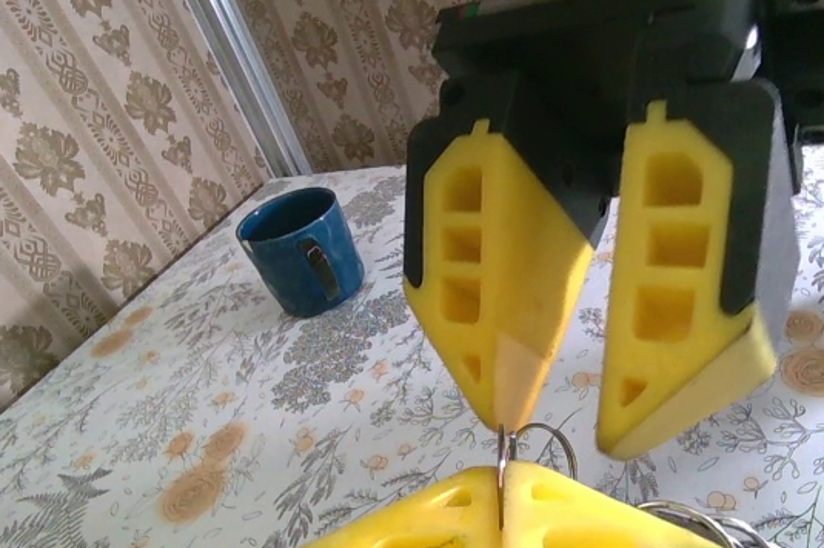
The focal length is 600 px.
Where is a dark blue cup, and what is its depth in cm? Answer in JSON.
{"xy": [296, 237], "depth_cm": 47.9}
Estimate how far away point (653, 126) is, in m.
0.106
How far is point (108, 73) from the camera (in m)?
0.649
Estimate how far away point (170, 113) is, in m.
0.720
